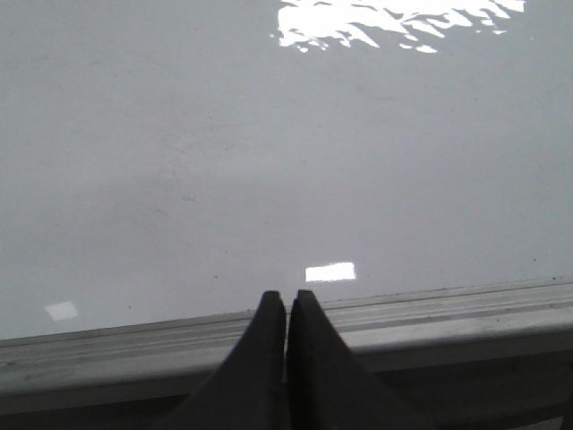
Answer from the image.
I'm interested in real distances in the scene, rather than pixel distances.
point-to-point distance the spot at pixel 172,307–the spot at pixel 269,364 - 14 cm.
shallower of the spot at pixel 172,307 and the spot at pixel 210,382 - The spot at pixel 210,382.
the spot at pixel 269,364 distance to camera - 8 cm.
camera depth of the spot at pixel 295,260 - 22 cm.
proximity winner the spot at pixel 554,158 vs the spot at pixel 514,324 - The spot at pixel 514,324.
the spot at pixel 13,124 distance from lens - 23 cm.
